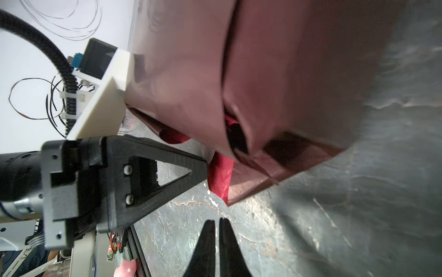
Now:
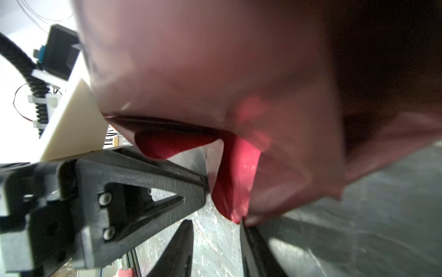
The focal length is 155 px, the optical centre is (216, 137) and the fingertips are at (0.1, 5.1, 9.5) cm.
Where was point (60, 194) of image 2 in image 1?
[101, 159]
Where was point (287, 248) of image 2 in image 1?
[294, 203]
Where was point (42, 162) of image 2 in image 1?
[84, 138]
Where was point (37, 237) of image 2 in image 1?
[81, 192]
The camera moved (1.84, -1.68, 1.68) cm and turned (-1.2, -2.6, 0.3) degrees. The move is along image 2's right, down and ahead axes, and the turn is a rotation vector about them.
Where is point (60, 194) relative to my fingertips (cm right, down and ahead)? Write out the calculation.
Same point in image 1: (101, 159)
Lens distortion: small
Without the rotation = (101, 159) rotated by (1.2, 2.6, -0.3) degrees = (112, 156)
Shift in x = 112 - 60 = 52 px
Pixels from centre = 112 - 216 = -104 px
Depth = (focal length · move right - pixels from centre · move ahead) / shift = (155 · 1.84 - (-104) · 1.68) / 52 = (285.2 - (-174.72)) / 52 = 459.92 / 52 = 8.8 cm
Right of the camera ≈ -8.9 cm
Down from the camera ≈ 3.0 cm
Offset = (right, down, depth) - fingertips = (-8.9, 3.0, 8.8) - (0.1, 5.1, 9.5) = (-9.0, -2.1, -0.7) cm
Between the fingers? no
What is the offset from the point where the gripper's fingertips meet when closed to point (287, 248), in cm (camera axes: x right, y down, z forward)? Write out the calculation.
Same point in image 1: (294, 203)
Lens distortion: small
Without the rotation = (294, 203) rotated by (1.2, 2.6, -0.3) degrees = (303, 200)
Shift in y = 200 - 248 = -48 px
Pixels from centre = 200 - 137 = 63 px
Depth = (focal length · move down - pixels from centre · move ahead) / shift = (155 · (-1.68) - 63 · 1.68) / (-48) = (-260.4 - 105.84) / (-48) = -366.24 / (-48) = 7.6 cm
Right of the camera ≈ 3.5 cm
Down from the camera ≈ 5.1 cm
Offset = (right, down, depth) - fingertips = (3.5, 5.1, 7.6) - (0.1, 5.1, 9.5) = (3.4, 0.0, -1.9) cm
Between the fingers? maybe
